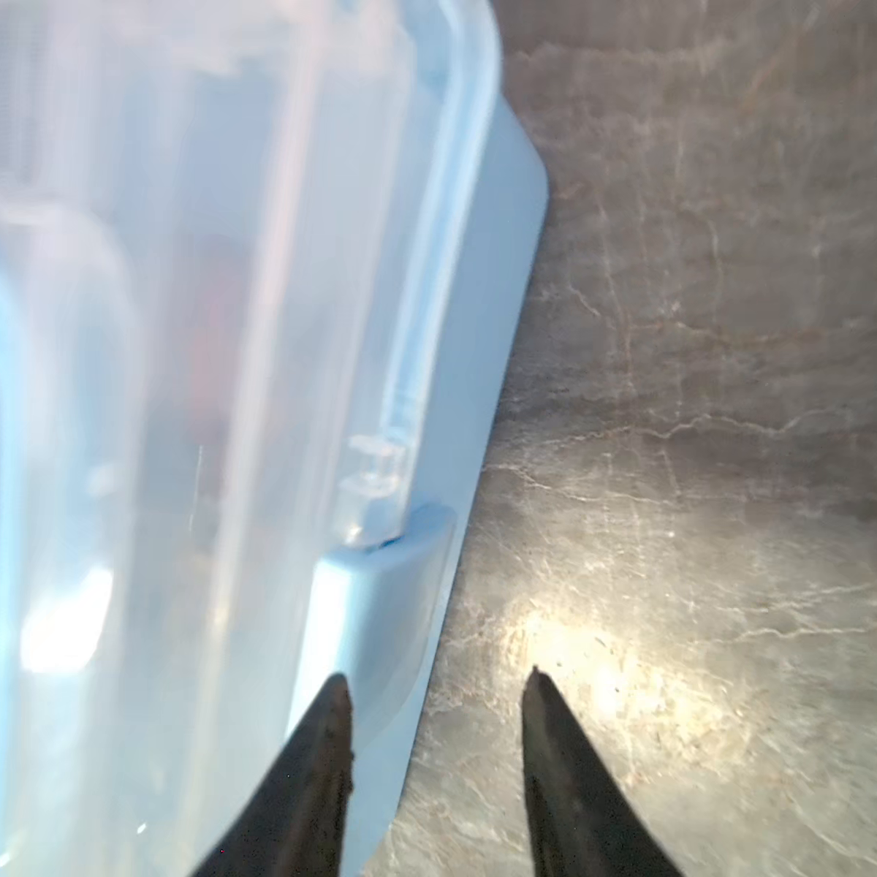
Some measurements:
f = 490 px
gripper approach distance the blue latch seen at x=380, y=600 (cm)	1.4
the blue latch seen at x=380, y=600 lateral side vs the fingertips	left
